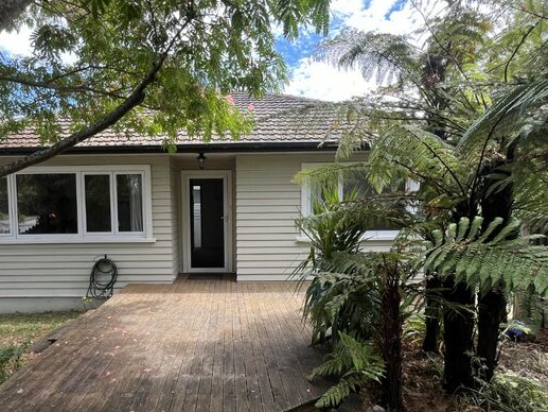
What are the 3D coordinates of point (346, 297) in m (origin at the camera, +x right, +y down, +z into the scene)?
(0.51, 0.70, 2.67)

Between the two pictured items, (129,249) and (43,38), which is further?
(129,249)

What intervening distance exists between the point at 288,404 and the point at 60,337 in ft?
9.44

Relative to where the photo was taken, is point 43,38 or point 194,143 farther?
point 194,143

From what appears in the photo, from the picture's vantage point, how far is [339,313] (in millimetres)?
2976

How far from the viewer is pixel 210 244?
7.68 metres

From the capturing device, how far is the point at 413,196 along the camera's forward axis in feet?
9.90

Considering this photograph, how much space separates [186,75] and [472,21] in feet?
7.47

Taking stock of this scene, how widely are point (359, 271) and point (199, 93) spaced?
2.00 meters

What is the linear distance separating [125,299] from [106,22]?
153 inches

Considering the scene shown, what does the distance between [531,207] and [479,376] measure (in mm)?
1254

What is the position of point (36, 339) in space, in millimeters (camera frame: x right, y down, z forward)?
(-3323, 1861, 4281)

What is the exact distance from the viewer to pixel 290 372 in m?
2.92

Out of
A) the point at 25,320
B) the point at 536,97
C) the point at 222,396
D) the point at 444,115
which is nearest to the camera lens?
the point at 536,97

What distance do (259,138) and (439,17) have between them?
3585mm

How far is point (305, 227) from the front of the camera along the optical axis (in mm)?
3364

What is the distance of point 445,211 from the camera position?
2830 millimetres

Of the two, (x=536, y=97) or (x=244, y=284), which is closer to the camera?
(x=536, y=97)

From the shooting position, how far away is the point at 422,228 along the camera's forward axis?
9.13 feet

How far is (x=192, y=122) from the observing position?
3.54 meters

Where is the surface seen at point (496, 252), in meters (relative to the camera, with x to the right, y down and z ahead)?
(1.15, 0.26, 2.04)

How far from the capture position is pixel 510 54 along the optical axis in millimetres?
3025

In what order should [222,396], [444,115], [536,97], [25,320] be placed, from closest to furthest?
[536,97] < [222,396] < [444,115] < [25,320]
